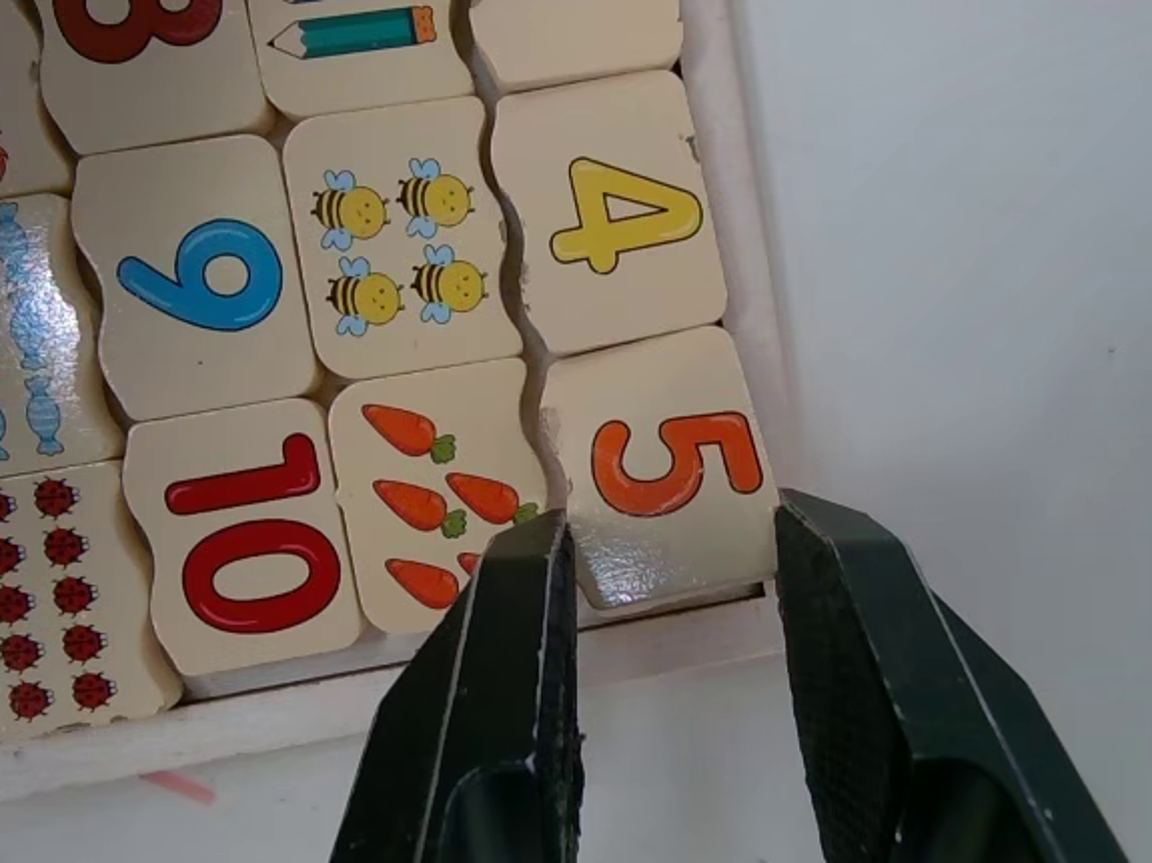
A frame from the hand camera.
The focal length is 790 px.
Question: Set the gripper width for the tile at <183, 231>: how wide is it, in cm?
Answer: 2.6

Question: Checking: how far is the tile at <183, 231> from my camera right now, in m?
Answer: 0.103

